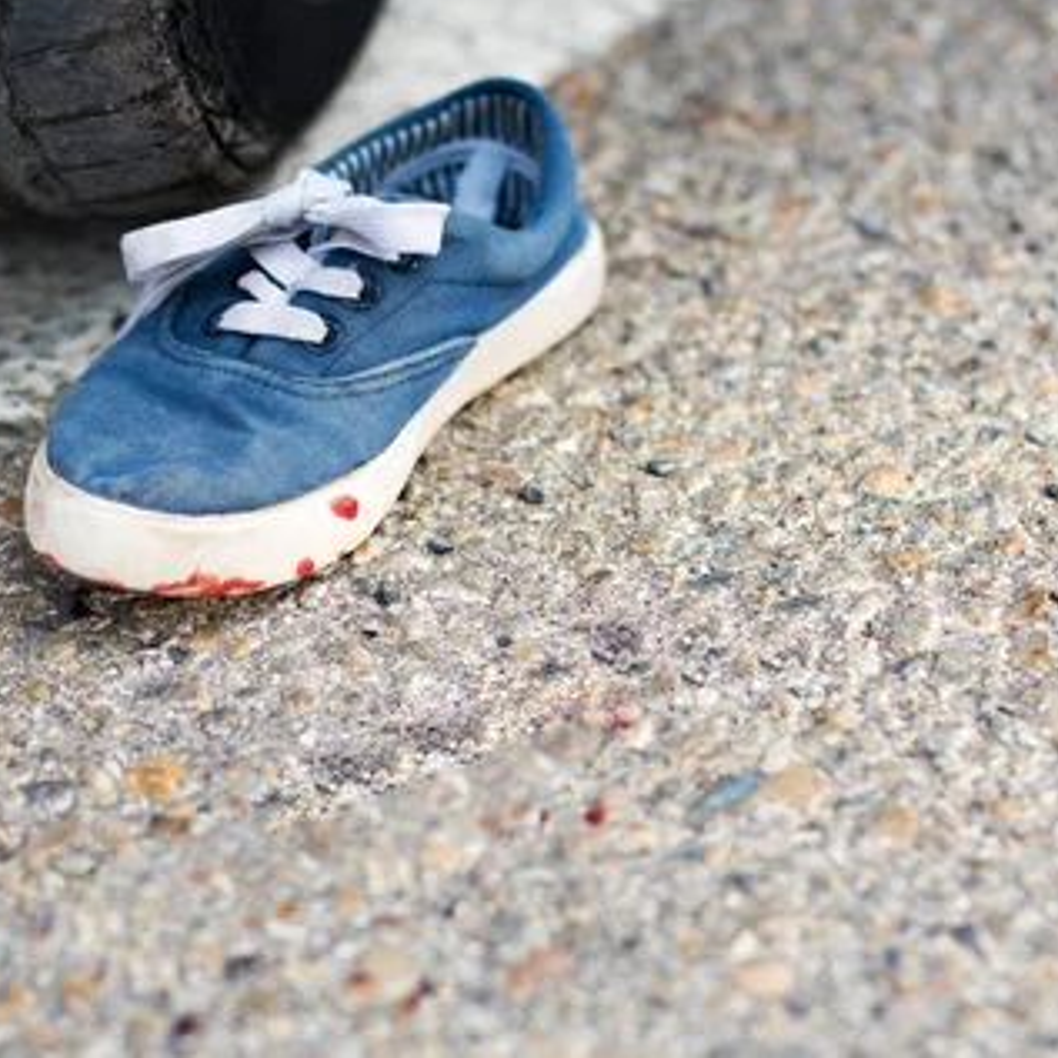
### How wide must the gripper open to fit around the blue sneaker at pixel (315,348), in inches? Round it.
roughly 3in

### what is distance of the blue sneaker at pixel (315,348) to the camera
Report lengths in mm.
roughly 722mm

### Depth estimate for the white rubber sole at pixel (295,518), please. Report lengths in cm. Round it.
roughly 70cm

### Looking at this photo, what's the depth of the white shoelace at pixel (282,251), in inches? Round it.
roughly 29in

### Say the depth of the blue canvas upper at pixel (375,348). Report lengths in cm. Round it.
roughly 73cm

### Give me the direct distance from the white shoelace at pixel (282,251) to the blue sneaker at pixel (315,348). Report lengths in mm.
roughly 27mm

